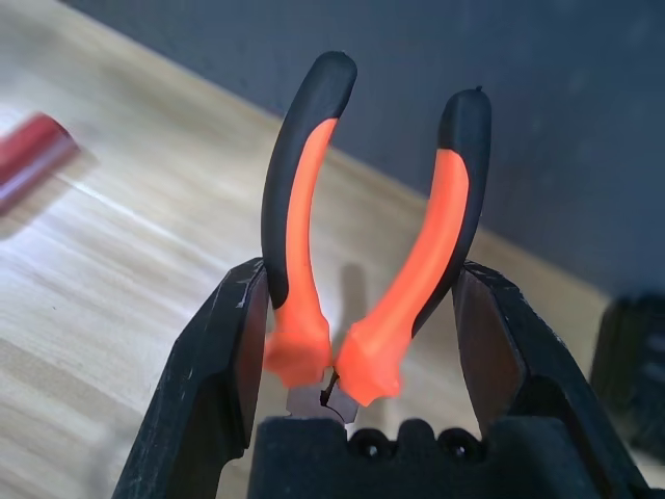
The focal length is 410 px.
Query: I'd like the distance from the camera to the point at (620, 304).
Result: Maybe 23.0 cm.
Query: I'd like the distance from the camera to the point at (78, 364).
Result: Maybe 19.4 cm.
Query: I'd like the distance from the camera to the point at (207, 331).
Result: Maybe 8.9 cm.
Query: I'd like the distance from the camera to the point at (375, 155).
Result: Maybe 24.0 cm.
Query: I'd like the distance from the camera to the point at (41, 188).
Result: Maybe 22.2 cm.
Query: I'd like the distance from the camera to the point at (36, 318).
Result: Maybe 19.9 cm.
